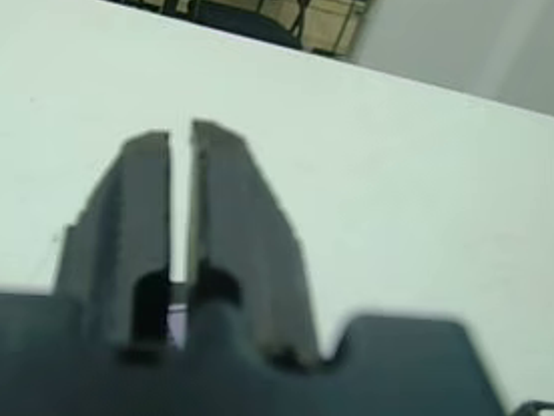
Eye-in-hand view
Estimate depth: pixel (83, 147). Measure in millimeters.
Roughly 308 millimeters from the viewpoint.
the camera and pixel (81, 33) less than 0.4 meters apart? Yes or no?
no
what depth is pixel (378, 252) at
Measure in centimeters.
31.8 centimeters from the camera.
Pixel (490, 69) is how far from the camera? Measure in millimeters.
Somewhere near 2742 millimeters.
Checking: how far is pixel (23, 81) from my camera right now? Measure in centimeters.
Estimated at 35.7 centimeters.
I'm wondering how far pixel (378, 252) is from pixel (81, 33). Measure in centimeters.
32.4 centimeters or so.
